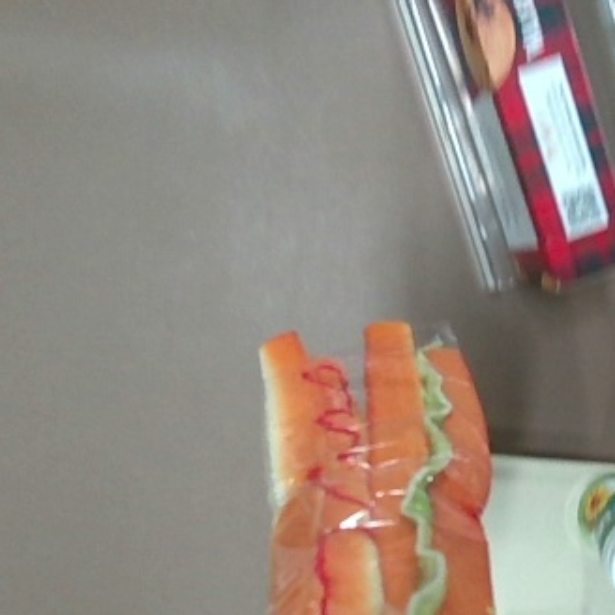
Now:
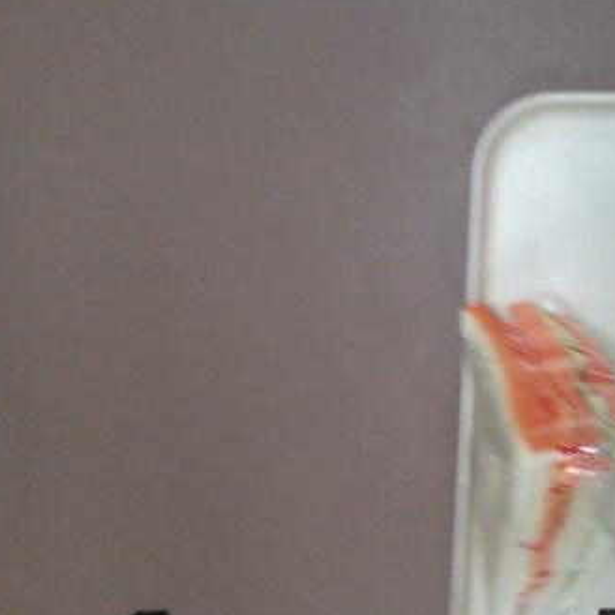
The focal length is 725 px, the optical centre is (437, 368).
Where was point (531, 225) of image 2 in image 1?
hidden
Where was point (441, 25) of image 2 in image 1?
hidden
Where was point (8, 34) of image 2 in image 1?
out of view
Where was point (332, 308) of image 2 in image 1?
[225, 581]
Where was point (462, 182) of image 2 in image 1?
hidden
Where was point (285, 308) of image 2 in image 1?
[184, 580]
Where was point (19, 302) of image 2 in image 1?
out of view
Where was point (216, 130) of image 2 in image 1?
[125, 439]
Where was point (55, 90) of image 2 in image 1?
out of view
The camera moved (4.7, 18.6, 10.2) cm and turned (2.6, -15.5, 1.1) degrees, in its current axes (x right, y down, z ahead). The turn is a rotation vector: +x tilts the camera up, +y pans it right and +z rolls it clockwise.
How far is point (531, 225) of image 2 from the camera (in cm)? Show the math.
In image 1: hidden, so can't triangulate
Depth ≈ 33.5 cm
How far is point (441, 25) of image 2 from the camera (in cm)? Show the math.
In image 1: hidden, so can't triangulate
Depth ≈ 33.4 cm
